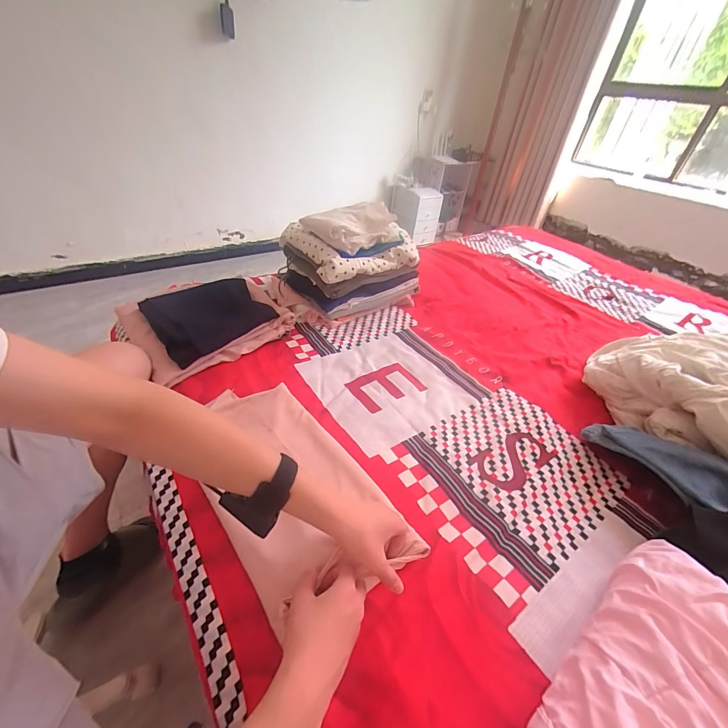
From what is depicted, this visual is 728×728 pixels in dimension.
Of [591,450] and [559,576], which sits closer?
[559,576]

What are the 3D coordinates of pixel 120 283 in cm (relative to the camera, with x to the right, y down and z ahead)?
(-155.8, -51.2, 215.1)

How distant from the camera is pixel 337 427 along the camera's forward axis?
0.657m

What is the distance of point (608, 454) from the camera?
0.671 meters

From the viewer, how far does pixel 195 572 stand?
1.562 feet

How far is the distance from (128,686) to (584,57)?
310.5 cm

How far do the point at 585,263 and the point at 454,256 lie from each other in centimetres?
58.8

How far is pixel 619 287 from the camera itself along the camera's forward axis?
131.6cm

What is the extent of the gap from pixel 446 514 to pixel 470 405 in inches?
10.62

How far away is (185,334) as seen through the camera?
0.726 metres

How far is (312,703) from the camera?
11.37 inches

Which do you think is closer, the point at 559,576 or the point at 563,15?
the point at 559,576

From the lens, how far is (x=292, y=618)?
345mm

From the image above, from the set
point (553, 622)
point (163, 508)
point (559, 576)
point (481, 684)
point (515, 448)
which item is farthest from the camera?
point (515, 448)

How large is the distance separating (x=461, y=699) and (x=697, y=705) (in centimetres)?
20.6

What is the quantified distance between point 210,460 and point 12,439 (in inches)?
12.74

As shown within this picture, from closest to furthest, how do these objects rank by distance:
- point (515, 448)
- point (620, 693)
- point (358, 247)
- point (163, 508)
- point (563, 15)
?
point (620, 693), point (163, 508), point (515, 448), point (358, 247), point (563, 15)

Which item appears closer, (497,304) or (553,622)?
(553,622)

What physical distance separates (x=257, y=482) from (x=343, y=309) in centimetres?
65.5

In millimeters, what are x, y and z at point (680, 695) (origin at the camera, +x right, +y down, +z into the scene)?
(266, 279, 282)

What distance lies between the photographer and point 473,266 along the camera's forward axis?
4.418 ft

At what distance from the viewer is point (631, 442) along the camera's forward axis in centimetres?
60.8

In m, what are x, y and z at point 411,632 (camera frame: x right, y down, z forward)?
(0.058, 0.327, 0.409)
